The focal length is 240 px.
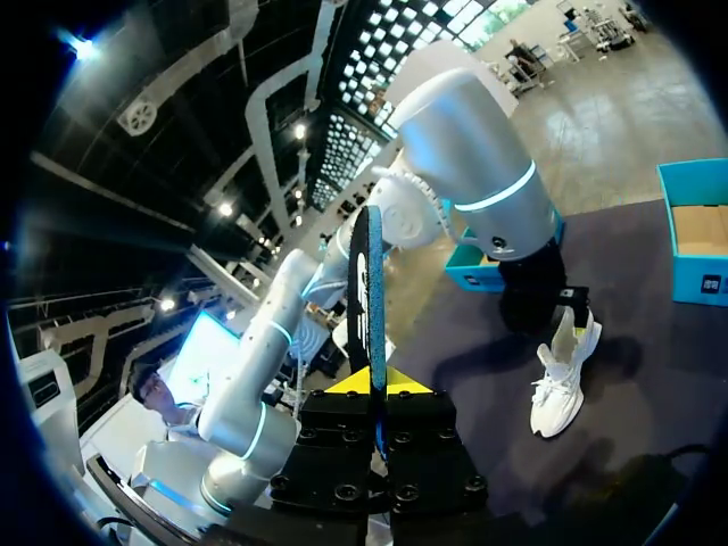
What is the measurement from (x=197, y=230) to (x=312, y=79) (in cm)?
535.3

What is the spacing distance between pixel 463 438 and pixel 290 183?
8194 millimetres

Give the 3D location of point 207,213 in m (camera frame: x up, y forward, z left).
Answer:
(1.857, 5.226, 4.803)

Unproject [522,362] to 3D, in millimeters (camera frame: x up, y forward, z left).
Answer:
(-210, 507, -364)

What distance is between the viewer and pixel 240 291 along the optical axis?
19.725 ft

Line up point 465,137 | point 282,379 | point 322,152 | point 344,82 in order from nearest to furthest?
point 465,137
point 282,379
point 344,82
point 322,152

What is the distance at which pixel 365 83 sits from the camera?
5.14m

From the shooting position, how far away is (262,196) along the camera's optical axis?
22.660 feet

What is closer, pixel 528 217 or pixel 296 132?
pixel 528 217

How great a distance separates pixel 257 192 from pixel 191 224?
2468 mm

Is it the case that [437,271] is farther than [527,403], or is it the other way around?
[437,271]

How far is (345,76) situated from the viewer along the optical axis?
16.974ft

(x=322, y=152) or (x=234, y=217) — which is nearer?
(x=234, y=217)

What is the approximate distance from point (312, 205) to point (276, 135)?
2.66 meters

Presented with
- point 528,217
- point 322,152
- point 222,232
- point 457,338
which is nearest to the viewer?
point 528,217

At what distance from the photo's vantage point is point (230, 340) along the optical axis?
5.531 feet

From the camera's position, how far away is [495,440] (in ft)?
1.36

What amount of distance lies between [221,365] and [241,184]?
6.04m

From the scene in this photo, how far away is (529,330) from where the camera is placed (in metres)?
0.55

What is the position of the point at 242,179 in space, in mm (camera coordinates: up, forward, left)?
(2902, 5643, 3948)

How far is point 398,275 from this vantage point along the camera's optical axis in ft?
13.06

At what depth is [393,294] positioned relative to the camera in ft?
12.26

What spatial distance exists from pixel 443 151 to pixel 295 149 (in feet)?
27.22
